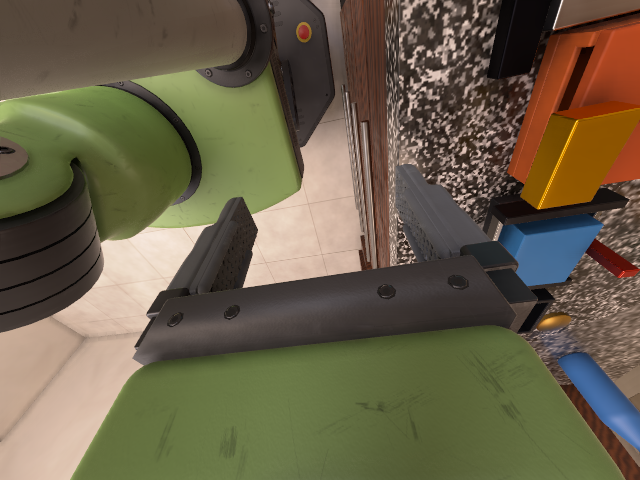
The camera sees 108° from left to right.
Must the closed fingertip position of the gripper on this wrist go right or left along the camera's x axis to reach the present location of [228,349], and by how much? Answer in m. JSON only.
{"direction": "left", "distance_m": 0.023}

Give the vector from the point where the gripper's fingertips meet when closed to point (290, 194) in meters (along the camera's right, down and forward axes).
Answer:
(-0.040, -0.036, 0.163)

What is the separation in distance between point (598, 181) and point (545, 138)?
0.211 feet

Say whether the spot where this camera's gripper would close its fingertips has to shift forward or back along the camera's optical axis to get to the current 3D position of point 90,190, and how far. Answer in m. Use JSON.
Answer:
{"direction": "forward", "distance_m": 0.034}

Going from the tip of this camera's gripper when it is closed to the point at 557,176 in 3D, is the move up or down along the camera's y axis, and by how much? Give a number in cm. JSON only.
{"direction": "up", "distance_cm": 3.3}

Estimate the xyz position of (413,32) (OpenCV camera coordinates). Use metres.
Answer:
(0.089, -0.197, 0.221)

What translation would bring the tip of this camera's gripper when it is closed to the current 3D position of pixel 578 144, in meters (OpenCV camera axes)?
(0.216, -0.055, 0.044)

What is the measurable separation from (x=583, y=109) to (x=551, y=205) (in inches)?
3.31

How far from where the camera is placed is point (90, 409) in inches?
71.87

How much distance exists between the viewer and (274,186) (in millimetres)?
306

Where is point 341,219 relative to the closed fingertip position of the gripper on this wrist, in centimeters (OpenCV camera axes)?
(13.5, -10.4, 131.7)

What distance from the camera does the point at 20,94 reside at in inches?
2.41

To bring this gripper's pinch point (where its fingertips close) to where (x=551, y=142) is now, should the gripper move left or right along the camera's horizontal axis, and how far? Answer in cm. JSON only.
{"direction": "right", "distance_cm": 20.7}

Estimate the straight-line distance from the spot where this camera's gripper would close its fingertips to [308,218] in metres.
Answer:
1.32

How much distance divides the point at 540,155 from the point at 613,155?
0.159 feet

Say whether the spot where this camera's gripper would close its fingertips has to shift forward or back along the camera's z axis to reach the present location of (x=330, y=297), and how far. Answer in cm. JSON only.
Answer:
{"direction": "back", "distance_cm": 8.8}

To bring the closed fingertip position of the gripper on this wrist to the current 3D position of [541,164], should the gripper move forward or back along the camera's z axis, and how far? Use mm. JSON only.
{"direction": "forward", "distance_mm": 71}

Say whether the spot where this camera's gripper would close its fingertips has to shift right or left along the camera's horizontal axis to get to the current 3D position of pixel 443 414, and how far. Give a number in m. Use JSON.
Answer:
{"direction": "right", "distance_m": 0.021}

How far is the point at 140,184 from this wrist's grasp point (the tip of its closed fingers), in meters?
0.18

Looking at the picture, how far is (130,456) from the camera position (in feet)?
0.14
